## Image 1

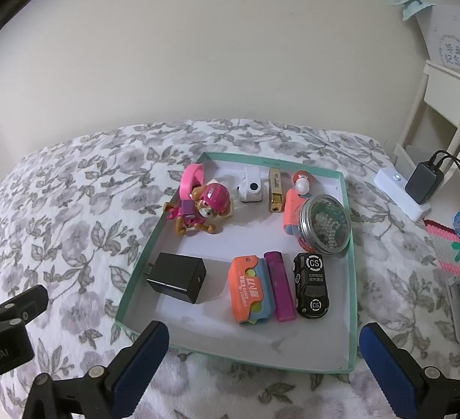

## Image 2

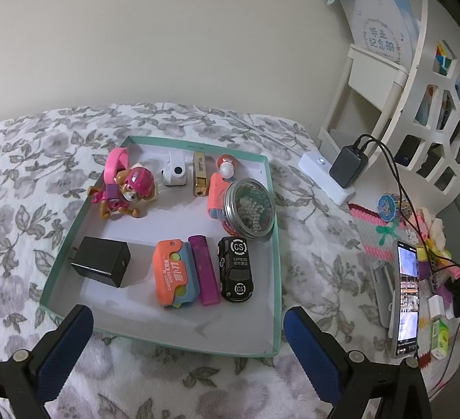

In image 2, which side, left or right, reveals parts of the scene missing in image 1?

Right.

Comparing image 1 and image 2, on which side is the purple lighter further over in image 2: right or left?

Left.

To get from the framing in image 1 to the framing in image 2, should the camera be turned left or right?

Right.

